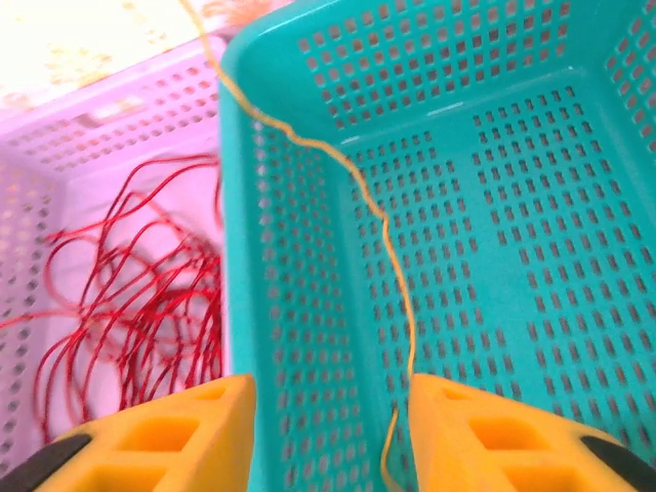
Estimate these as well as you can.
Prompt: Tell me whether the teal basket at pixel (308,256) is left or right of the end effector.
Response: left

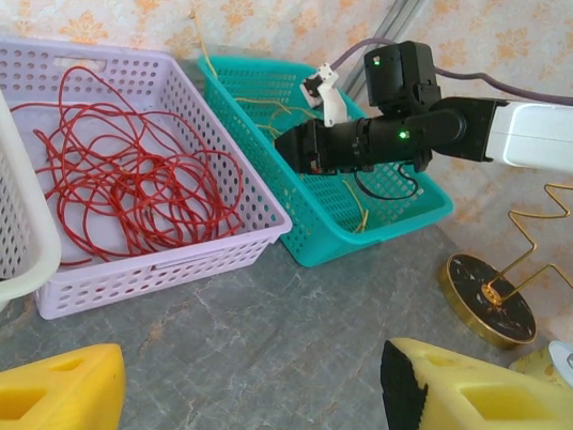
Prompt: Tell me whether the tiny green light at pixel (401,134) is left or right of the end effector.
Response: right

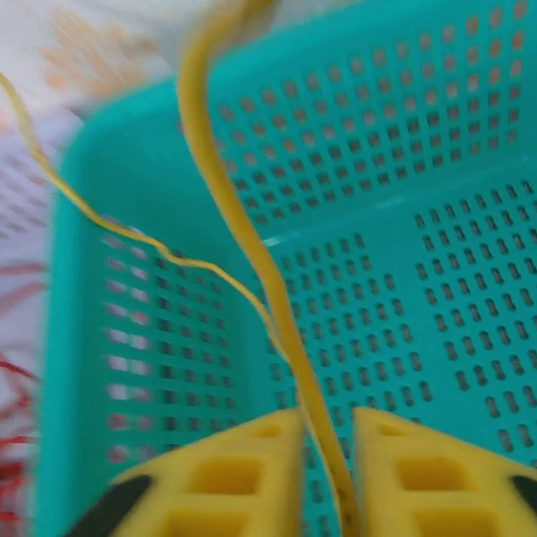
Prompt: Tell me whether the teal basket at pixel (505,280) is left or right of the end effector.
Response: right

